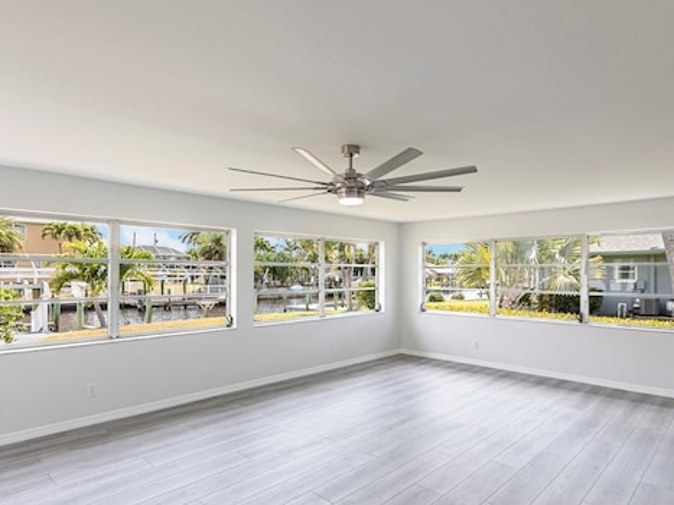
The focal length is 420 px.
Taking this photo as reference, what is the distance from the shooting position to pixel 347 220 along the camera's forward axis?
688 centimetres

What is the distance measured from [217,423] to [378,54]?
147 inches

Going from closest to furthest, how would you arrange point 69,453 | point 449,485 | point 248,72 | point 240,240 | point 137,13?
point 137,13 < point 248,72 < point 449,485 < point 69,453 < point 240,240

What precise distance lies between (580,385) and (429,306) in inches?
109

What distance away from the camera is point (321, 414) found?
4.42 meters

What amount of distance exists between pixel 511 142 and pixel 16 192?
13.9 ft

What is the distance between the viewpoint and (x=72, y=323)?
4416 mm

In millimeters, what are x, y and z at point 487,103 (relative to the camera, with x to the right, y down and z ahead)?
(828, -815, 2302)

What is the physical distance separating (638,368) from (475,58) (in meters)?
5.08

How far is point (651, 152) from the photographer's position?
3107 mm

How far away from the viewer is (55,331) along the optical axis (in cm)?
430

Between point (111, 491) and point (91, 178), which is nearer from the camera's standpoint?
point (111, 491)

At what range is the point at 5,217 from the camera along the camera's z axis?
4.10m

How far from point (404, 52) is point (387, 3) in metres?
0.34

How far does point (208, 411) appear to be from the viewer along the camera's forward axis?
4567 mm

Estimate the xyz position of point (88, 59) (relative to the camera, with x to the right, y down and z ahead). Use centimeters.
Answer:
(-109, -85, 200)

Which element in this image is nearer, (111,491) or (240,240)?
(111,491)

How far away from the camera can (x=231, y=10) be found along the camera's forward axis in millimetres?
1589

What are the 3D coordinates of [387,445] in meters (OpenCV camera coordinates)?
(0.45, 1.70, 3.62)

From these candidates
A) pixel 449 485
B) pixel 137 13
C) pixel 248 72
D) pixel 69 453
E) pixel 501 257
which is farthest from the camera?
pixel 501 257

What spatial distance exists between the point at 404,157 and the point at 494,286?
190 inches

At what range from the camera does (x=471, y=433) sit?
3828 millimetres

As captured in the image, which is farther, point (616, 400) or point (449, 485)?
point (616, 400)
